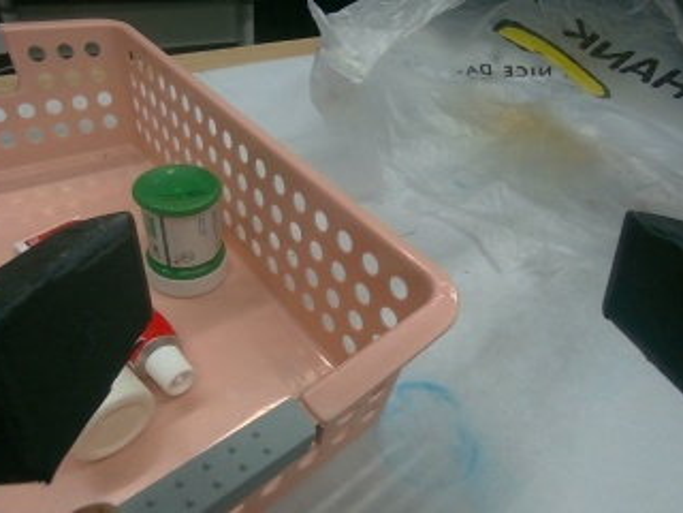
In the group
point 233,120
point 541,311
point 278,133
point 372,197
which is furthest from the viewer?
point 278,133

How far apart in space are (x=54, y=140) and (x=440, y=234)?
0.842 feet

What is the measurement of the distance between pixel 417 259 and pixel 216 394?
108 millimetres

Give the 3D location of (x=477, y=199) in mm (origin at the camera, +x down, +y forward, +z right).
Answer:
(-41, 335, 99)

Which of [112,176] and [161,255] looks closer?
[161,255]

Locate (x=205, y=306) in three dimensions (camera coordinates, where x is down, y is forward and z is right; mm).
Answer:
(25, 234, -68)

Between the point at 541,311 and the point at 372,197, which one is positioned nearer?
the point at 541,311

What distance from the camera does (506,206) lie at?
334 mm

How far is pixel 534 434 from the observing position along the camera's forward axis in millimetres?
204

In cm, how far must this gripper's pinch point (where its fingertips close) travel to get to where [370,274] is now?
6.8

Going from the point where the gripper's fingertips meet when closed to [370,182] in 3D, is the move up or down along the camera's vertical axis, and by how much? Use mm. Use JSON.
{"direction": "up", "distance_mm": 49}

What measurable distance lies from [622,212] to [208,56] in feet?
1.456

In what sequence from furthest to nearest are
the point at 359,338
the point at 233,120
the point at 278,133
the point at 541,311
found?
1. the point at 278,133
2. the point at 541,311
3. the point at 233,120
4. the point at 359,338

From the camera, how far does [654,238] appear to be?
0.072m

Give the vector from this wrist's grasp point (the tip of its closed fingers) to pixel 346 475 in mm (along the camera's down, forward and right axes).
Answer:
(91, 74, -6)

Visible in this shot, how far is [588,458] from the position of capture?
198 millimetres

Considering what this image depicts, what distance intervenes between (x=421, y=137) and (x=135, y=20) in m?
1.538

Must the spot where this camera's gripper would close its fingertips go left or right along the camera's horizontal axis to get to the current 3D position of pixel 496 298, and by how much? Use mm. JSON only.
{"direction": "right", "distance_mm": 81}

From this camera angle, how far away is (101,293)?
0.072 m

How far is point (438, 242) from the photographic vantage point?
29.7 cm

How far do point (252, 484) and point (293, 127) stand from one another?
0.327 meters

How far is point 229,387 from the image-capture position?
0.666 ft

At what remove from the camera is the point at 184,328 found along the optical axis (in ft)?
0.733

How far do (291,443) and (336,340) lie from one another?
0.105m

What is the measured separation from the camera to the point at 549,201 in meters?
0.345

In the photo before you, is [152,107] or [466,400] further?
[152,107]

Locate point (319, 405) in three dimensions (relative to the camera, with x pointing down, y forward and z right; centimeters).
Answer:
(3.6, 11.1, -0.5)
